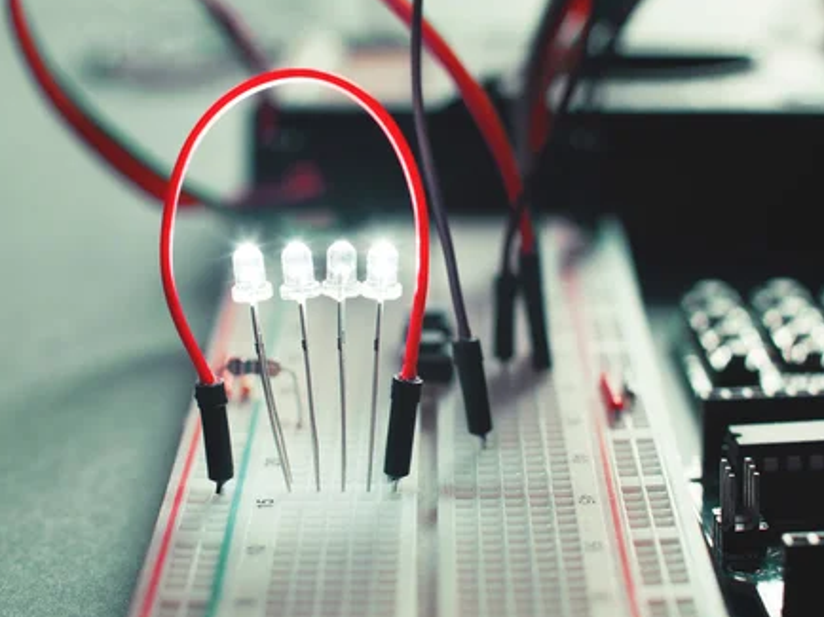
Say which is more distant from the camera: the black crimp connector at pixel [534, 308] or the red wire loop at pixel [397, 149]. the black crimp connector
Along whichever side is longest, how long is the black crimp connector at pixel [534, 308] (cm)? 1.5 cm
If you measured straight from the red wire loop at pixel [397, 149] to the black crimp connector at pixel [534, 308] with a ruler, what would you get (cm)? 4.1 cm
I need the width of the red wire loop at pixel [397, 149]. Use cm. 2.7 cm
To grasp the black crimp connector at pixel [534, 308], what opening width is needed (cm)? 0.2 cm
